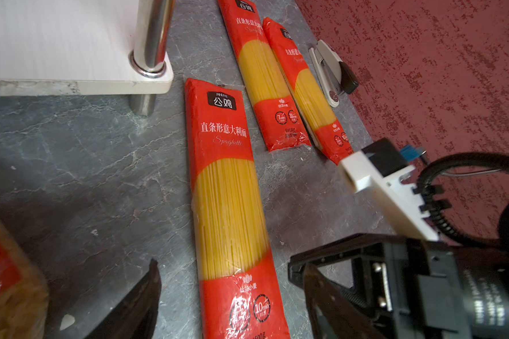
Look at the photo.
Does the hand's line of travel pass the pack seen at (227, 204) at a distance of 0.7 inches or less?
No.
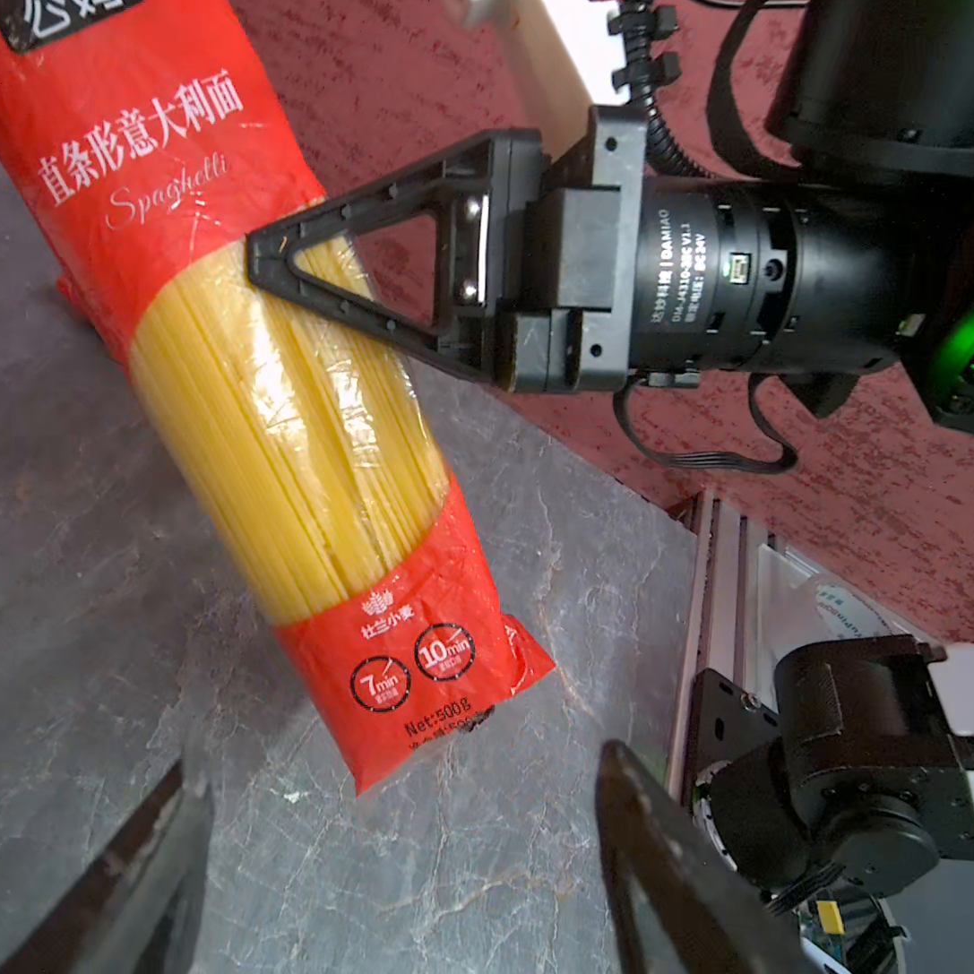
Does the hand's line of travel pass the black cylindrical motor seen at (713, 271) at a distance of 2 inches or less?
No.
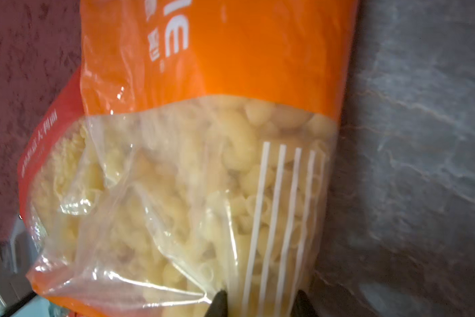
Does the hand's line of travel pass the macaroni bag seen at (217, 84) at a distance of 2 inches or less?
No.
